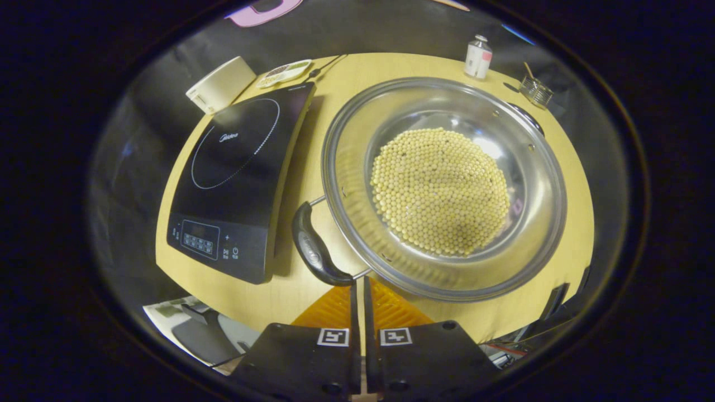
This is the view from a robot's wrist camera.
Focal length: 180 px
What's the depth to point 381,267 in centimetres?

13.4 cm

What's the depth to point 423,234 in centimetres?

18.3 cm

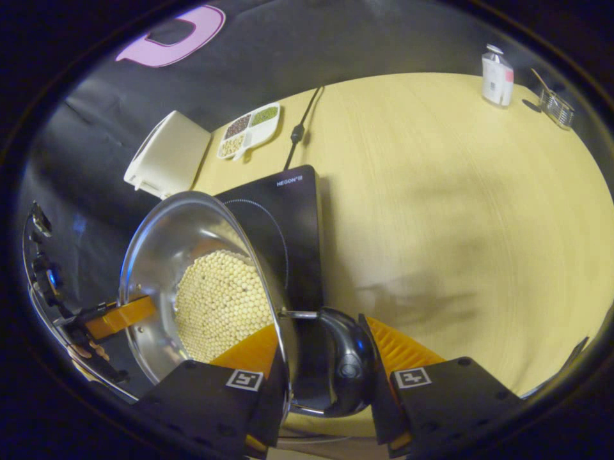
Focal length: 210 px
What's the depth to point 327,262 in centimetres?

23.9 cm

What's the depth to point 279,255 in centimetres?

20.6 cm

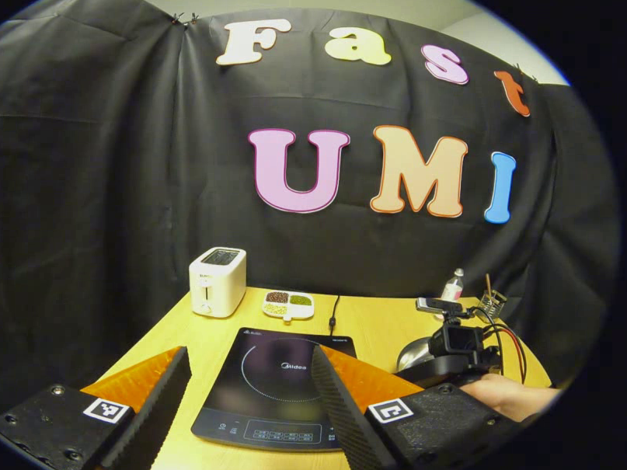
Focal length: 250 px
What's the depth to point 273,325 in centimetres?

61.4 cm

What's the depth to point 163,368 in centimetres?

9.1 cm

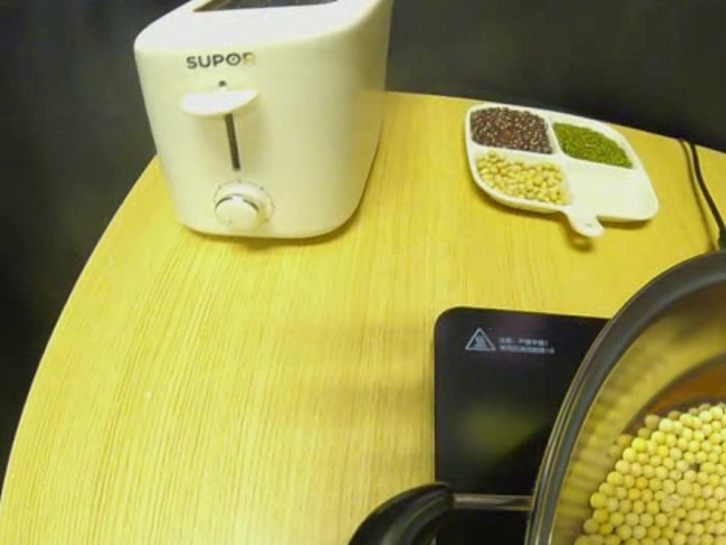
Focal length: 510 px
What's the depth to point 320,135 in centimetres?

26.1 cm

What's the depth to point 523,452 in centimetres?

17.3 cm

